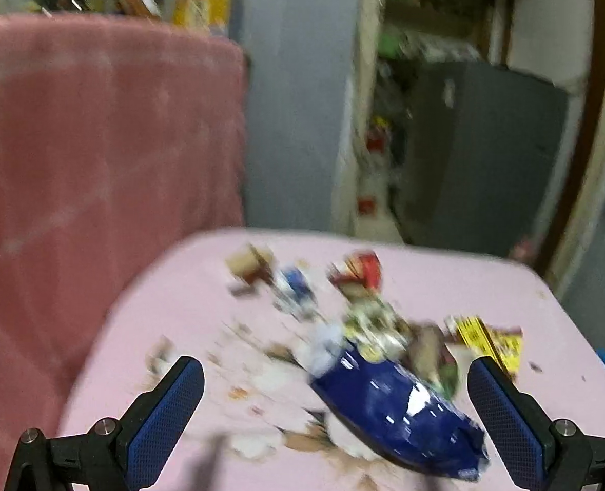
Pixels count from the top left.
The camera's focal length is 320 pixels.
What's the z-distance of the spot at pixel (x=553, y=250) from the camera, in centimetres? ~75.3 cm
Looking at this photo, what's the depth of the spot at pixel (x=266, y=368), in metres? ~0.194 m
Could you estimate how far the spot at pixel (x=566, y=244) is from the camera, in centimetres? ~69.8 cm
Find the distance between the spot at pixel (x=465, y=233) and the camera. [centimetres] ~109.7 cm
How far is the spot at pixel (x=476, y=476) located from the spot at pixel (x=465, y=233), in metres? ~1.130 m
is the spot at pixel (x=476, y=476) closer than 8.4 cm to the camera no
